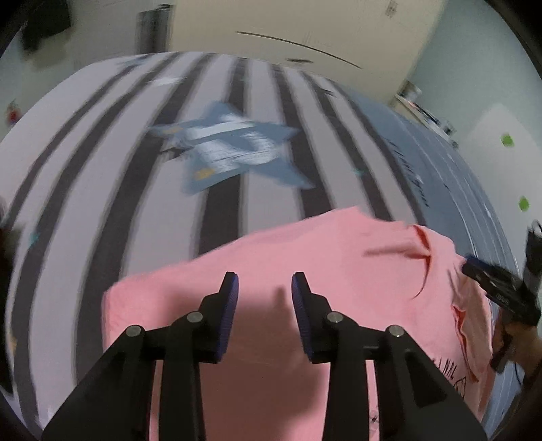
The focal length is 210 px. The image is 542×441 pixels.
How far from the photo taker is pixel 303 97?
0.392 m

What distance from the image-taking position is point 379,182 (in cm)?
29.1

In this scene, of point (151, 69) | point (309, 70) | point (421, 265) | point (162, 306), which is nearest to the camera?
point (162, 306)

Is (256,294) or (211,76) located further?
(211,76)

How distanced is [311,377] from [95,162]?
309mm

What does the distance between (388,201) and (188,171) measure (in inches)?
10.79

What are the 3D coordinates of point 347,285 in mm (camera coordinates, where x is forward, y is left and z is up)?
(168, -73, -57)

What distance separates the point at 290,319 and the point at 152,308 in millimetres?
100

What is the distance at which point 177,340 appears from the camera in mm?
61

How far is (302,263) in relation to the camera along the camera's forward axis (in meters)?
0.168

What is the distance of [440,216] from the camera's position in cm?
30.7

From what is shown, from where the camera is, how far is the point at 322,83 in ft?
1.677

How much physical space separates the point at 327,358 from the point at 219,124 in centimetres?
28.9

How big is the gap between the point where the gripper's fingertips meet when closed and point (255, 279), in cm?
2.4

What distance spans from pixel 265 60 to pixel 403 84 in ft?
3.330

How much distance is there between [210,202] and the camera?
19.2 centimetres

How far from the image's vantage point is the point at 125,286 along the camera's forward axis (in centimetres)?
12.2

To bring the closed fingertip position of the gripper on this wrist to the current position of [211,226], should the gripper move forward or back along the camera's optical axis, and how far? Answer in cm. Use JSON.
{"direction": "forward", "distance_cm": 4.8}

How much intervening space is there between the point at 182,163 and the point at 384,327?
26.9 centimetres

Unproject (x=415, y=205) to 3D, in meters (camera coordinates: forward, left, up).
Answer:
(0.292, -0.260, 0.026)

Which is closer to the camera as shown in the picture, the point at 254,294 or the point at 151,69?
the point at 254,294

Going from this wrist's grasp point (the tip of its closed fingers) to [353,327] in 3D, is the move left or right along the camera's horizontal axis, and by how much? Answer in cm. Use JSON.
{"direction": "right", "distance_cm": 3.4}

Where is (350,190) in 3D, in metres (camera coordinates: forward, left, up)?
(0.257, -0.111, 0.039)

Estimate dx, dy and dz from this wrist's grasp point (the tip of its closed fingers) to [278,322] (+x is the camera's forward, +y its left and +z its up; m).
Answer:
(0.009, -0.009, -0.039)

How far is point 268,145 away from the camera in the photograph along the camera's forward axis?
0.865 ft

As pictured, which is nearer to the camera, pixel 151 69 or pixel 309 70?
pixel 151 69

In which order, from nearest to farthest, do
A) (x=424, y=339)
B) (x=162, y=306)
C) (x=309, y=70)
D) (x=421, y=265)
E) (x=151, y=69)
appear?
(x=162, y=306) < (x=424, y=339) < (x=421, y=265) < (x=151, y=69) < (x=309, y=70)
